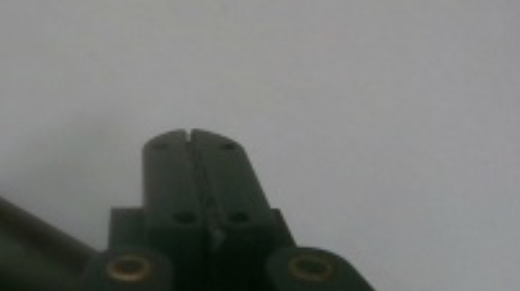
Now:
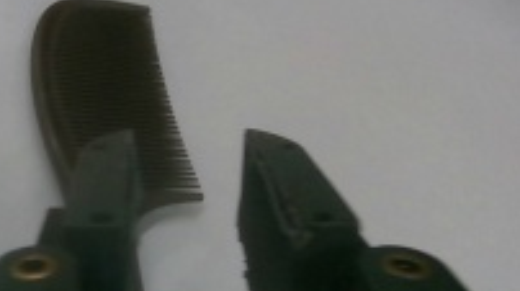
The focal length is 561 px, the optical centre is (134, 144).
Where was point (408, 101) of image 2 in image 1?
out of view
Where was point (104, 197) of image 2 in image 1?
on the gripper
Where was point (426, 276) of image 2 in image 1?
on the gripper
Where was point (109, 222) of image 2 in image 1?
on the gripper
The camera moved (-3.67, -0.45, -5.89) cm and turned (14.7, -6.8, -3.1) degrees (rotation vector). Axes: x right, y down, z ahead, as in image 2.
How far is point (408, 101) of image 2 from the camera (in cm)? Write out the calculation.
Same point in image 1: out of view, so can't triangulate
Depth by eye ≈ 25.3 cm
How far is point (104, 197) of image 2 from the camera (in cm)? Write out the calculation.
Same point in image 1: it moves with the camera, so can't triangulate
Depth by eye ≈ 8.2 cm
